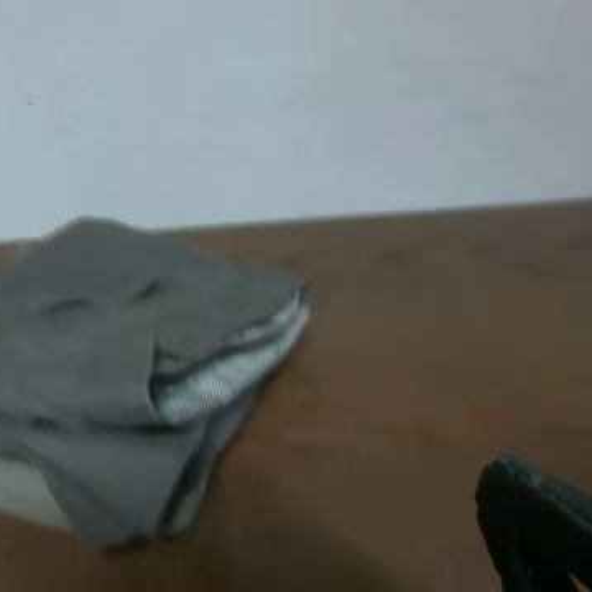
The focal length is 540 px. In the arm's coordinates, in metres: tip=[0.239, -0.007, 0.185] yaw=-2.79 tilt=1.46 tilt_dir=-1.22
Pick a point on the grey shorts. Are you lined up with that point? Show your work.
Grey shorts: pixel (78, 356)
Where the gripper would land, going straight down: below the image
Gap right in the image ≈ -0.084 m
Gap up in the image ≈ 0.162 m
Image right, in the arm's axes = (cos(yaw), sin(yaw)) = (cos(-2.79), sin(-2.79)) = (-0.939, -0.344)
Image up, in the arm's axes = (-sin(yaw), cos(yaw)) = (0.344, -0.939)
Move = gap right × image right + gap up × image up = -0.084 × (-0.939, -0.344) + 0.162 × (0.344, -0.939) = (0.135, -0.123) m
Target = tip + move = (0.239, -0.007) + (0.135, -0.123) = (0.374, -0.130) m
Length of the move = √(0.135² + (-0.123)²) = 0.183 m
Lined up (within 0.02 m)? 0.183 ≥ 0.02, so no
